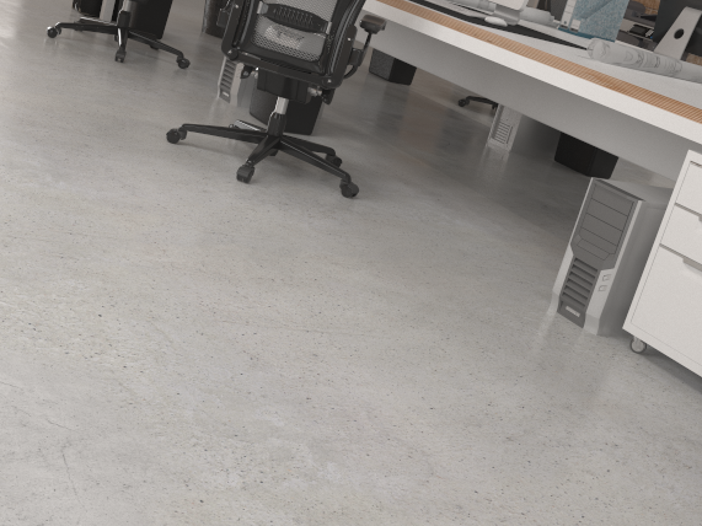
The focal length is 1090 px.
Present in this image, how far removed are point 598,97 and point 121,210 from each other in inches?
61.5

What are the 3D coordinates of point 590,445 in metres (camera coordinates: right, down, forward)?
(0.57, 0.44, 2.63)

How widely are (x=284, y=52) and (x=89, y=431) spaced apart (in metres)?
2.29

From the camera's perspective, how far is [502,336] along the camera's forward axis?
3.21 meters

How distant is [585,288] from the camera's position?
11.4ft

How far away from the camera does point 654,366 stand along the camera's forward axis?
131 inches

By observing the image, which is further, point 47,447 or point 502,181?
point 502,181

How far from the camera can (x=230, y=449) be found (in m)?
2.12

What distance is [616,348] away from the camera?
3398mm

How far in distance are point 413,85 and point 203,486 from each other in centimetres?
636

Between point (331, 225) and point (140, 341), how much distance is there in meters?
1.44

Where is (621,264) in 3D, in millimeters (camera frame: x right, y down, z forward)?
(839, 5, 3394)

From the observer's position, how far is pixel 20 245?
2826 mm

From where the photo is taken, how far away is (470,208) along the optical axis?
469 centimetres

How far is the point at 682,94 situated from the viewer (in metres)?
3.60

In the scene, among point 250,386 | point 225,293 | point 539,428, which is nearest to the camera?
point 250,386

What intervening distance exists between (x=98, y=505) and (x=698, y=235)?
2.04m

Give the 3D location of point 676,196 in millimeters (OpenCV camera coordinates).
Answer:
(971, -201, 3258)

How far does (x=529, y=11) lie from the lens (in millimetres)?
5590

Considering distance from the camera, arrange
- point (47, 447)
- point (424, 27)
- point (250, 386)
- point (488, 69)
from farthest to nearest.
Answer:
point (488, 69) > point (424, 27) > point (250, 386) > point (47, 447)

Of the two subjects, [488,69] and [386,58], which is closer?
[488,69]

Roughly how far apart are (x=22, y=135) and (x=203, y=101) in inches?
62.1

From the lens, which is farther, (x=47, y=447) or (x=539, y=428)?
(x=539, y=428)
